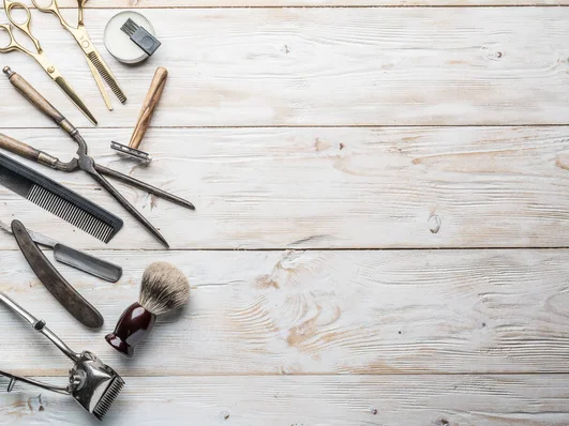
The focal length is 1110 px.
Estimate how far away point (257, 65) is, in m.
1.279
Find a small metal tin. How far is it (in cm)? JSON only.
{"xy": [122, 40], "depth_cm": 125.3}
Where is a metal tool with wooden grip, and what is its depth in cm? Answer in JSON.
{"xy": [145, 118], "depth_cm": 125.5}
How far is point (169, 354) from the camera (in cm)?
125.4
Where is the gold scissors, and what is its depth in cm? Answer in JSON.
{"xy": [79, 33], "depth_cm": 126.4}
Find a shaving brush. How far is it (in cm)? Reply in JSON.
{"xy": [149, 305], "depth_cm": 121.7}
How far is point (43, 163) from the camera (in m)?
1.244
